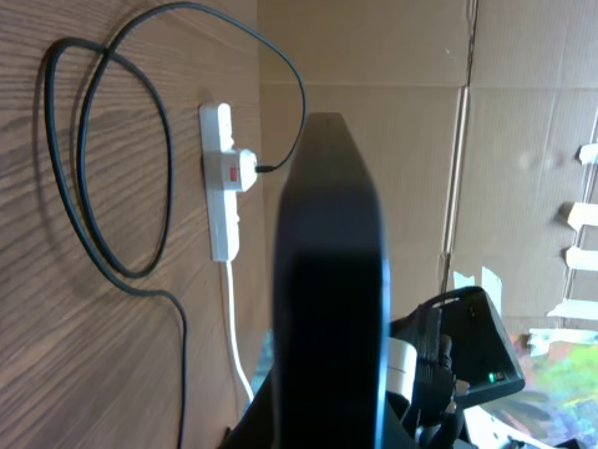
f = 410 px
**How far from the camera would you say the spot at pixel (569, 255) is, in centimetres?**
Roughly 93.0 centimetres.

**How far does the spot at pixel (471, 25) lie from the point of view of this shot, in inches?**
Roughly 31.6 inches.

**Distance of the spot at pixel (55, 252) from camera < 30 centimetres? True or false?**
true

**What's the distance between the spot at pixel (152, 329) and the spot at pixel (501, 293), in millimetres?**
It's about 879 millimetres.

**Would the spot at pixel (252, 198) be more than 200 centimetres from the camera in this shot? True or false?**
false

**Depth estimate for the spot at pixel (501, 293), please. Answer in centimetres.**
The spot at pixel (501, 293) sits about 97.6 centimetres away.

